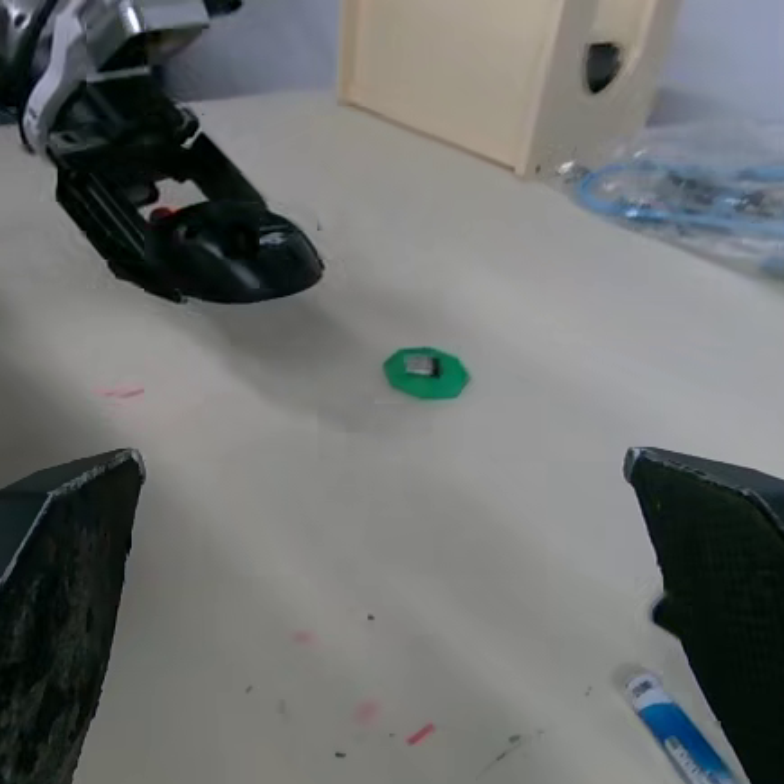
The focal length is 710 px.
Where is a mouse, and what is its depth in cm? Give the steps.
Pixel: (227, 251)
Endpoints: (157, 253), (318, 253)
Apparent span = 318 - 157 = 161 px
True span ≈ 7.0 cm
Depth = focal length × true span / apparent span = 710 × 7.0 / 161 = 30.9 cm
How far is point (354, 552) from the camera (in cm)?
29.0
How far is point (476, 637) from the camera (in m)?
0.260
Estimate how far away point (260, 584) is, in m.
0.273
